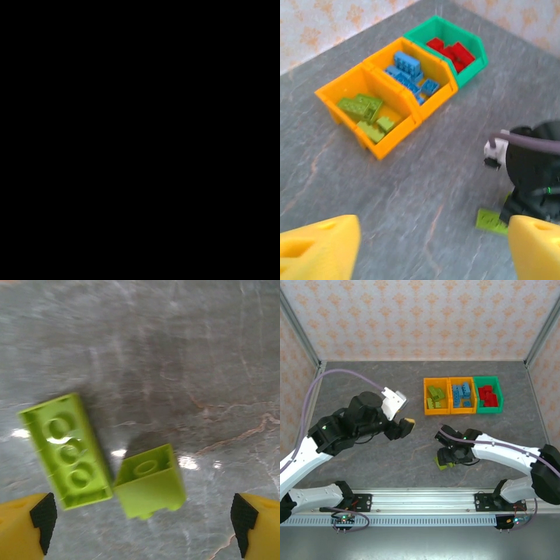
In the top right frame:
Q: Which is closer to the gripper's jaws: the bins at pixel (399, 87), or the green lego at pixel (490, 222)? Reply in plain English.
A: The green lego is the nearer one.
